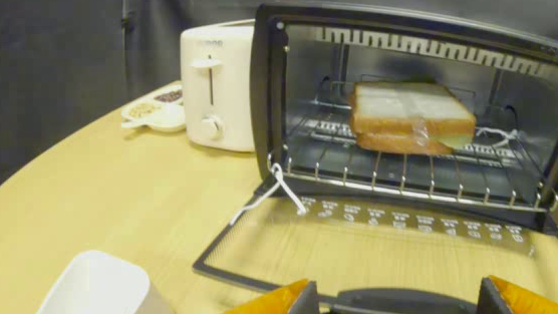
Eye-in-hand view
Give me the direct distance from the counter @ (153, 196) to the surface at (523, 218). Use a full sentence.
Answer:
The 3D distance between the counter @ (153, 196) and the surface at (523, 218) comes to 364 mm.
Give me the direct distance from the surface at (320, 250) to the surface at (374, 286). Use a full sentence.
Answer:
The 3D distance between the surface at (320, 250) and the surface at (374, 286) comes to 55 mm.
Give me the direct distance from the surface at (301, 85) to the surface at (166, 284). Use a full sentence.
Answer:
The 3D distance between the surface at (301, 85) and the surface at (166, 284) comes to 222 mm.
